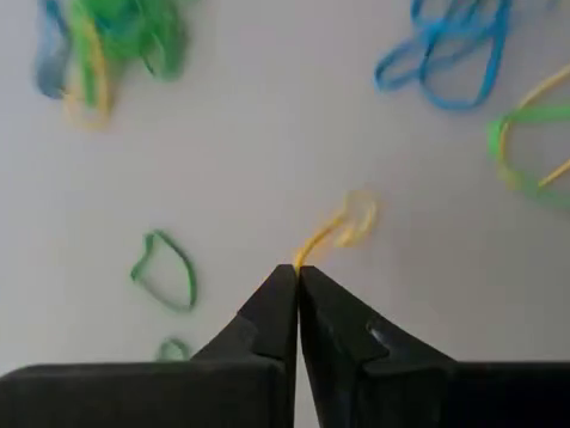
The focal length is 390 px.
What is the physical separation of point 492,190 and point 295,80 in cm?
13.1

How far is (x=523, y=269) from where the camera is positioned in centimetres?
22.1

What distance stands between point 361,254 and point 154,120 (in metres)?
0.173

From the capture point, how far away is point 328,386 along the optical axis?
0.254 ft

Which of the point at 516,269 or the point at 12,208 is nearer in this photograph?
the point at 516,269

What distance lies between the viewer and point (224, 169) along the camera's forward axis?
266 mm

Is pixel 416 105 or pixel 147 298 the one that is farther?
pixel 147 298

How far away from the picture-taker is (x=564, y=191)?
21.1 cm

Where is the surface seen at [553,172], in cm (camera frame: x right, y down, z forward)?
(14.1, -2.2, 21.1)

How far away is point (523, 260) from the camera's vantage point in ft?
0.723

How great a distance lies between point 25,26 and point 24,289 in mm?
227

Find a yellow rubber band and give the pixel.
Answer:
(338, 228)

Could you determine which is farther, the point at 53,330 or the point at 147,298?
the point at 53,330

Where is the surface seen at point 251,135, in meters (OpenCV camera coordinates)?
(-0.023, -0.052, 0.257)

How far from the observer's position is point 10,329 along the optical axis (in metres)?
0.349

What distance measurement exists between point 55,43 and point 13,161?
110 mm

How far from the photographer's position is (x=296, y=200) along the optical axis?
0.253m

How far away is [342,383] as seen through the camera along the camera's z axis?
0.066 metres
